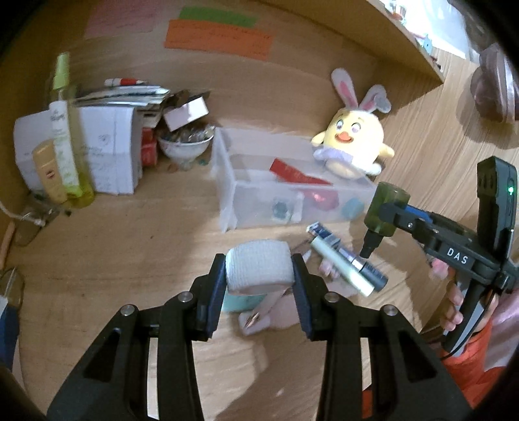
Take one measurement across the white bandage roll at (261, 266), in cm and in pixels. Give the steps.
Physical size ≈ 3.6 cm
Endpoints: (226, 270), (292, 263)
Size in pixels = √((292 − 226)² + (270 − 263)²) = 66 px
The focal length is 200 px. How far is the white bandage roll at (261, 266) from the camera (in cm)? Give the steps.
Distance = focal length × physical size / size in pixels = 200 × 3.6 / 66 = 10.9 cm
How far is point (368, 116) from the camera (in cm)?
38.0
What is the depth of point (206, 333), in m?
0.064
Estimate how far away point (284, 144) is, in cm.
36.6
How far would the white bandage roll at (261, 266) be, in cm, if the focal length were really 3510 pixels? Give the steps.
Distance = focal length × physical size / size in pixels = 3510 × 3.6 / 66 = 191.5 cm
